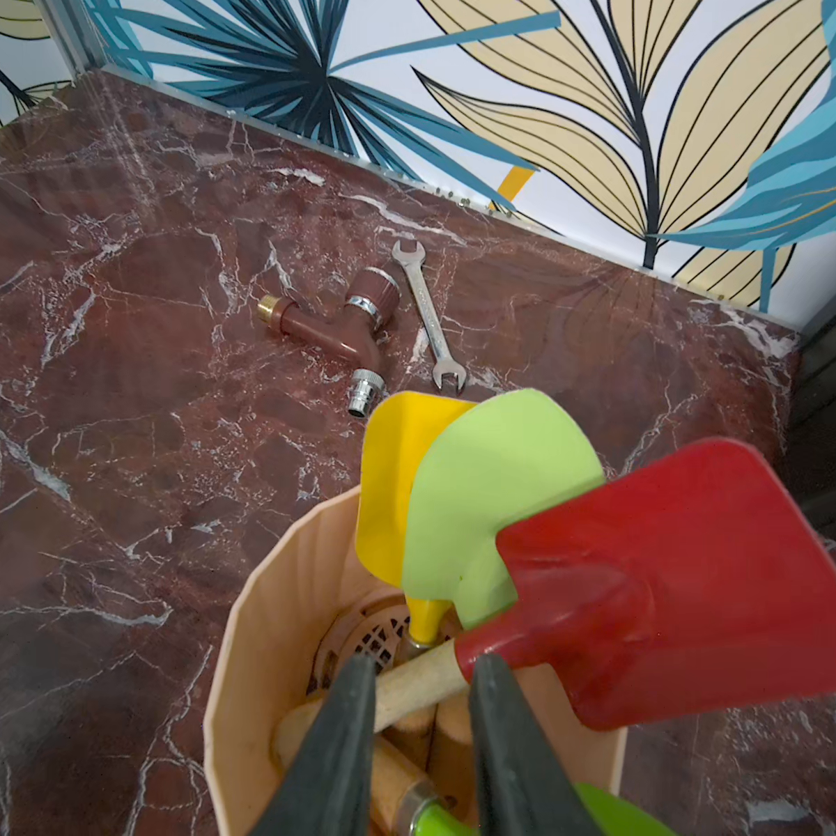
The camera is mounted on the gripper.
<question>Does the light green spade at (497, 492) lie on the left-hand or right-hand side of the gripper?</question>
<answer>Right</answer>
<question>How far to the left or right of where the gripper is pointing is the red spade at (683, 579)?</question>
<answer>Right: 7.6 centimeters</answer>
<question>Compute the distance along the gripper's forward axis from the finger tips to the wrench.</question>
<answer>31.4 centimeters</answer>
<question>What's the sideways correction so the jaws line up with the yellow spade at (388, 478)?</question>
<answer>Left: 1.4 centimeters</answer>
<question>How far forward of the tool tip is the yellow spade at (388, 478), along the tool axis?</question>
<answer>8.6 centimeters</answer>
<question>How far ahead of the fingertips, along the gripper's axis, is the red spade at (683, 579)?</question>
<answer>4.1 centimeters</answer>
